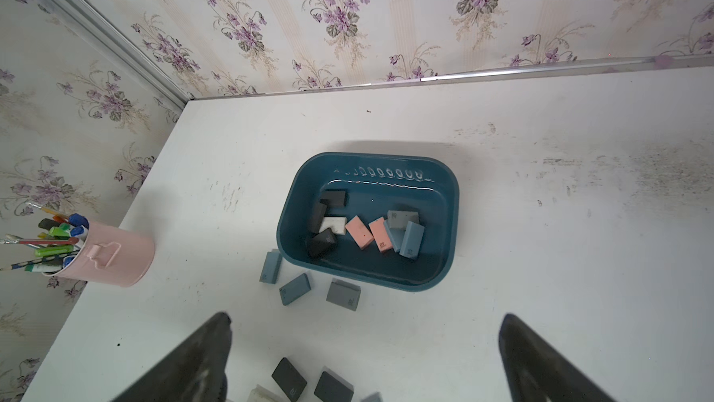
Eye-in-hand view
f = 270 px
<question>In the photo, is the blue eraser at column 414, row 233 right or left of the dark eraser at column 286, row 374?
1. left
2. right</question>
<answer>2</answer>
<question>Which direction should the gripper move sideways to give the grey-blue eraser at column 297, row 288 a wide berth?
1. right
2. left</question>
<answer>1</answer>
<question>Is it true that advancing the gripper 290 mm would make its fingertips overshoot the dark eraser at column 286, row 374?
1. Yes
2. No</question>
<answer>1</answer>
